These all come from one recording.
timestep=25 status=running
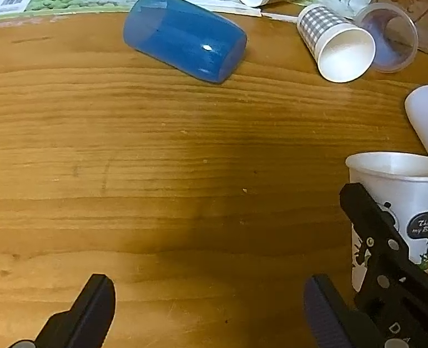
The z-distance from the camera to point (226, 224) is 24.1 cm.
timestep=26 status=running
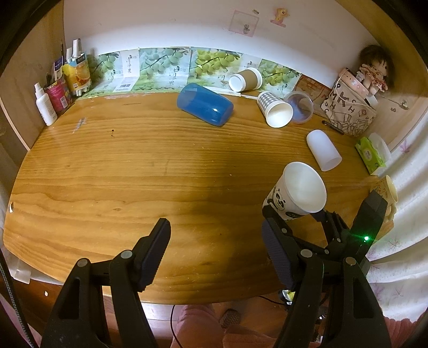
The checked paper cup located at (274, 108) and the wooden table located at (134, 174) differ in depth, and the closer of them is the wooden table.
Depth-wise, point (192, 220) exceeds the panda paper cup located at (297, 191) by 3.8 cm.
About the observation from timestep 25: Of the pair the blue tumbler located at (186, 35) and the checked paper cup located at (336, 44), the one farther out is the checked paper cup.
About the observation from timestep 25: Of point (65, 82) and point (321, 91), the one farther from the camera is point (321, 91).
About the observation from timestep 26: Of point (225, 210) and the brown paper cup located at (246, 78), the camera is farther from the brown paper cup located at (246, 78).
